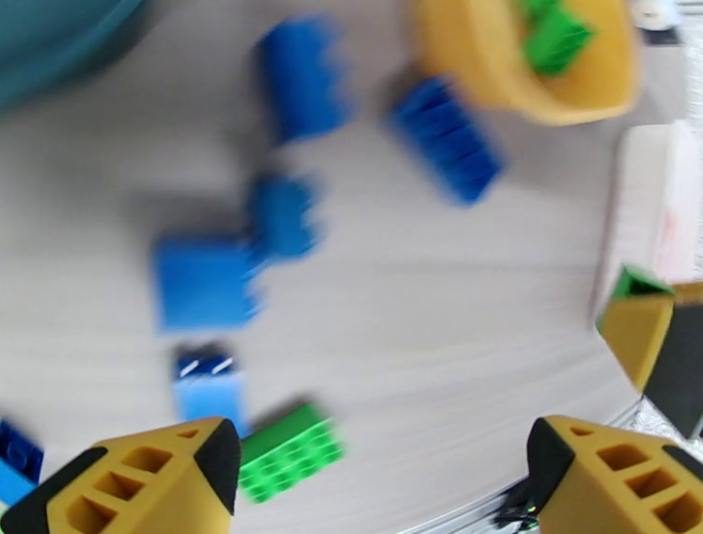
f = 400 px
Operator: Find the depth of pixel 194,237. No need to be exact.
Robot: about 161 millimetres
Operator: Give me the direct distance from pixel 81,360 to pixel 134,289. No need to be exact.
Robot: about 46 millimetres
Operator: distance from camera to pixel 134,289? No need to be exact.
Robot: about 152 millimetres
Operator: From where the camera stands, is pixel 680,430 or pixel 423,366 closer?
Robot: pixel 680,430
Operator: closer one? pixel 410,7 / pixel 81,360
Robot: pixel 81,360
